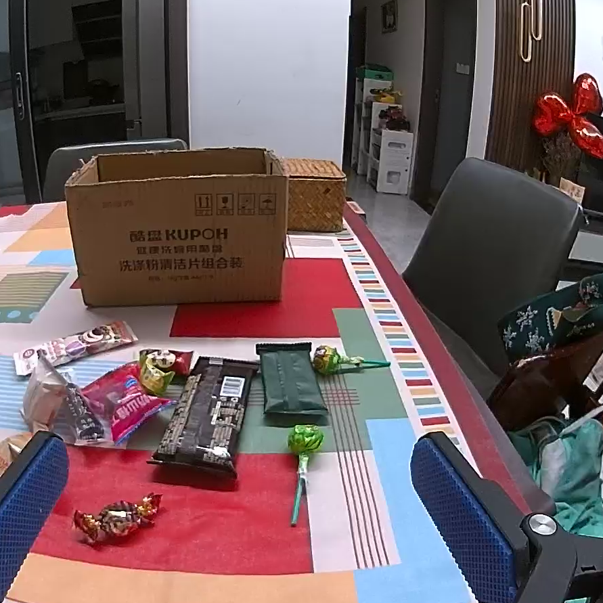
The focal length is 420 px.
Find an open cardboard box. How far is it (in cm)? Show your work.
Position in the image: (177, 237)
Opposite edges: (70, 231), (286, 223)
Apparent span = sqrt((286 - 70)**2 + (231 - 223)**2) = 216 px
Real span ~ 22.9 cm
Distance from the camera = focal length * real span / apparent span = 420 * 22.9 / 216 = 44.5 cm
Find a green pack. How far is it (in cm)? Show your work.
Position in the image: (289, 386)
Opposite edges: (262, 388), (317, 381)
Apparent span = sqrt((317 - 262)**2 + (388 - 381)**2) = 55 px
Real span ~ 4.7 cm
Distance from the camera = focal length * real span / apparent span = 420 * 4.7 / 55 = 35.9 cm
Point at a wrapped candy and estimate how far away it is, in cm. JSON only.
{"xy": [116, 518], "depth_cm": 22.6}
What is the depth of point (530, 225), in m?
0.62
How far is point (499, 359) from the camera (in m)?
0.69
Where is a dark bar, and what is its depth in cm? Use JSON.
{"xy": [211, 420], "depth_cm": 30.5}
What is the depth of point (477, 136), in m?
2.21
